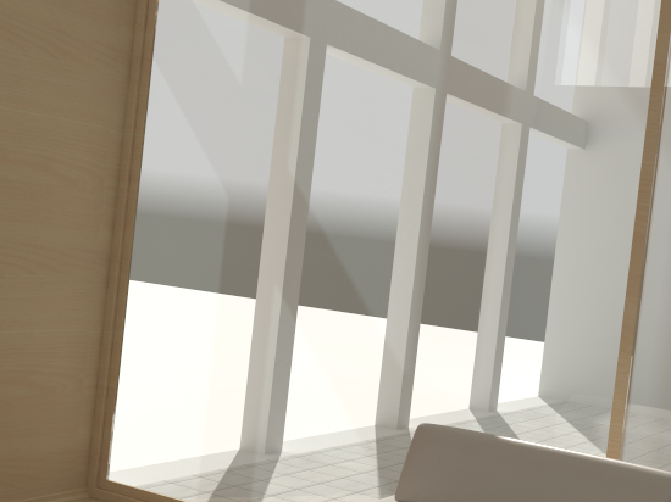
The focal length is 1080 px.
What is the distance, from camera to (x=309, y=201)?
489cm

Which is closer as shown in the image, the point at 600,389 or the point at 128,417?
the point at 600,389

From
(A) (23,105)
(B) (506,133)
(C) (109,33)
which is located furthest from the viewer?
(C) (109,33)

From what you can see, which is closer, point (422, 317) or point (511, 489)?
point (511, 489)

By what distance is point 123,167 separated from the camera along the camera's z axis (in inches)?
215

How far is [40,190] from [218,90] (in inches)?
37.5

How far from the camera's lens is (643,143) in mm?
4109

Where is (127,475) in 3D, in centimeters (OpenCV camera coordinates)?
(-103, 112, 538)

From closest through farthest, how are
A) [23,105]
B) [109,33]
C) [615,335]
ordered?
[615,335], [23,105], [109,33]

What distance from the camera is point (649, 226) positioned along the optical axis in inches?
160

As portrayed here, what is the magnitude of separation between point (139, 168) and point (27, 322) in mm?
951

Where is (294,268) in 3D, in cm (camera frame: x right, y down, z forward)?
(-18, 8, 492)

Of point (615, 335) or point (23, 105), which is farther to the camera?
point (23, 105)

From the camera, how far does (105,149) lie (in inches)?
211

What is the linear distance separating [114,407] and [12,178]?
129 centimetres

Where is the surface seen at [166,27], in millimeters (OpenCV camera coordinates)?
(-832, -1102, 5388)

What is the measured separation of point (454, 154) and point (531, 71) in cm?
46

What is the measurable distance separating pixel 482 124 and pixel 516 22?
433 millimetres

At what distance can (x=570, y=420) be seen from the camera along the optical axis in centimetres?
420

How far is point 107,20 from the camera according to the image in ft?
17.4

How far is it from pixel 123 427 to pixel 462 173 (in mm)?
2187

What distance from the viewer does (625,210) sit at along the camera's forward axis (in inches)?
163

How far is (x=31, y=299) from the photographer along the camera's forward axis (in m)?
5.05
